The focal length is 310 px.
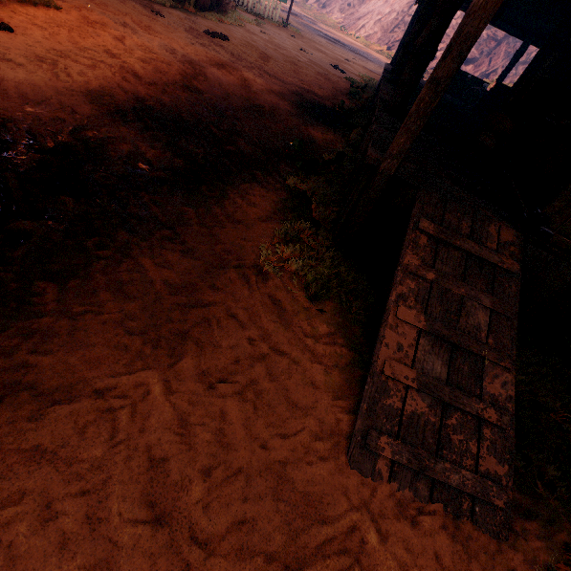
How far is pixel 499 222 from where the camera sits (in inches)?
114

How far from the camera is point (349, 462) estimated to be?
1861 mm

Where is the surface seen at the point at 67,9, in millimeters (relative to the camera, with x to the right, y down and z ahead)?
(-4512, -5722, 6276)

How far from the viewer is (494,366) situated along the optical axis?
2.29 m

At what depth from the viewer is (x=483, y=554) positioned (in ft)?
5.78

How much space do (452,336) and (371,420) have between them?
36.1 inches

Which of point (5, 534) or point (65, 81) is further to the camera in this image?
point (65, 81)

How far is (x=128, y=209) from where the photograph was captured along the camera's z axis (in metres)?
2.76

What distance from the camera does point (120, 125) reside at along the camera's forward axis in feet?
12.3

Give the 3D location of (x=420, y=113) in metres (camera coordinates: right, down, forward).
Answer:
(1.04, -1.32, 2.32)

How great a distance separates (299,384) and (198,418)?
701mm

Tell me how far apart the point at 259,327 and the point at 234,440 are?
824mm

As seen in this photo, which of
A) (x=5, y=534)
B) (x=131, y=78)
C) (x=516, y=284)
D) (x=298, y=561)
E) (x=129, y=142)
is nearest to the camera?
(x=5, y=534)

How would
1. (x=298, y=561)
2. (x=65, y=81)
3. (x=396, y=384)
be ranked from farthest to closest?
1. (x=65, y=81)
2. (x=396, y=384)
3. (x=298, y=561)

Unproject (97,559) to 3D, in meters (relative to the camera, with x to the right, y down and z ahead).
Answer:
(-0.76, 1.11, 1.27)

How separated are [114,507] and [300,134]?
232 inches

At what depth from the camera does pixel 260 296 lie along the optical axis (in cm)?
254

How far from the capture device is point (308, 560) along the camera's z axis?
150 centimetres

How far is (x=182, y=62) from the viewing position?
6411 millimetres

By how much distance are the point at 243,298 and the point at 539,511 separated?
251 centimetres

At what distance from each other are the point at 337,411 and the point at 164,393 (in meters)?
1.09

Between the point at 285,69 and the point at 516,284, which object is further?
the point at 285,69

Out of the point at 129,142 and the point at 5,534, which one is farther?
the point at 129,142
